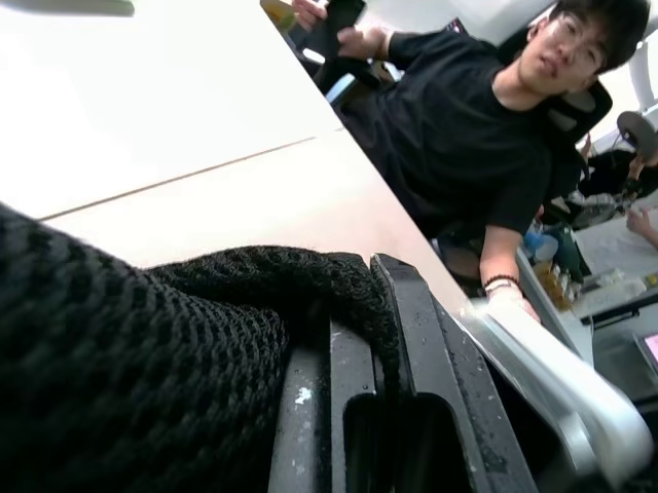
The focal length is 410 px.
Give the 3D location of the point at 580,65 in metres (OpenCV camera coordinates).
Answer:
(0.498, -0.359, 0.803)

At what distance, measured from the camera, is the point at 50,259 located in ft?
0.18

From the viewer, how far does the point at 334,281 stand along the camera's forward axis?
74mm

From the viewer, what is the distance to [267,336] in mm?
69

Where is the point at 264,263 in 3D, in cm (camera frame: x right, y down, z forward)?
(-1.2, 0.3, 7.5)

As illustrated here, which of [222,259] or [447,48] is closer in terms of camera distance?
[222,259]

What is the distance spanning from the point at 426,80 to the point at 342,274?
103.1 centimetres

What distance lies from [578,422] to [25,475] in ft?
0.35

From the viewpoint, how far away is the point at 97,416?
0.06m

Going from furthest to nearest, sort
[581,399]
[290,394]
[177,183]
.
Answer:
[177,183] > [581,399] > [290,394]

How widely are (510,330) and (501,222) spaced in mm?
911

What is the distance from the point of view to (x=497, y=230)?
37.44 inches

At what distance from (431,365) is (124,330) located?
0.155ft

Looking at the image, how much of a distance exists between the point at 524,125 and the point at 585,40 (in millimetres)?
194

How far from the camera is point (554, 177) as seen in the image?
0.98m

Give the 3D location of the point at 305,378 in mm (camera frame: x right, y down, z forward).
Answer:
(-4, 21, 63)

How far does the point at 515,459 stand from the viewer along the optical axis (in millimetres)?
55

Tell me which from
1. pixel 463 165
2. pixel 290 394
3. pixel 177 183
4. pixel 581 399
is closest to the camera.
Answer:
pixel 290 394

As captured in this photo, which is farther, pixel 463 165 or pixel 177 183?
pixel 463 165

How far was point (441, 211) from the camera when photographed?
3.348 feet

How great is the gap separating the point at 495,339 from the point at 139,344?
3.57 inches

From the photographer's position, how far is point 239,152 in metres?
0.38

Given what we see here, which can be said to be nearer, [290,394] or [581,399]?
[290,394]
